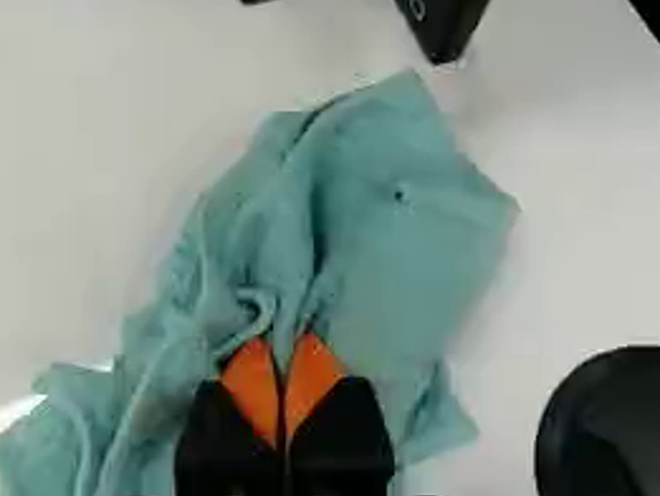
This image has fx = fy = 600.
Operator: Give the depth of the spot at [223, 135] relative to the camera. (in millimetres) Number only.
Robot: 247
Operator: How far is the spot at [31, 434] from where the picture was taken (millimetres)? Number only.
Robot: 184
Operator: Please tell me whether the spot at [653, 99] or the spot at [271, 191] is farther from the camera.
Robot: spot at [653, 99]
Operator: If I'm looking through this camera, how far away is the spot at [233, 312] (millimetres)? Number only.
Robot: 195
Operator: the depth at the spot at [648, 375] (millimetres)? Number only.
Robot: 229
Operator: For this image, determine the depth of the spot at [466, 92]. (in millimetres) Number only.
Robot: 261
